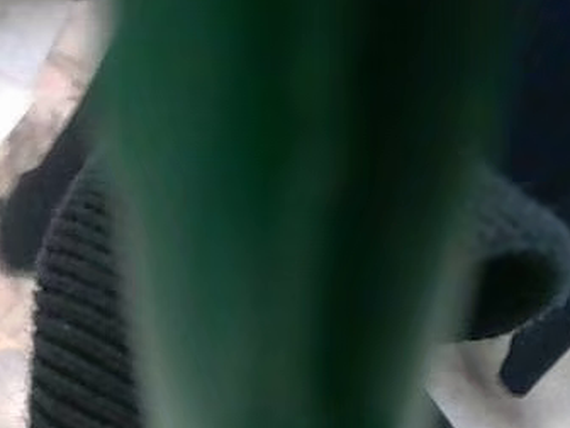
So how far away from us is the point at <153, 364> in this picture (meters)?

approx. 0.066 m

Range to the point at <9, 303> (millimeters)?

approx. 807 mm

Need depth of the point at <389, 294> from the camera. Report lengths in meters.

approx. 0.070 m

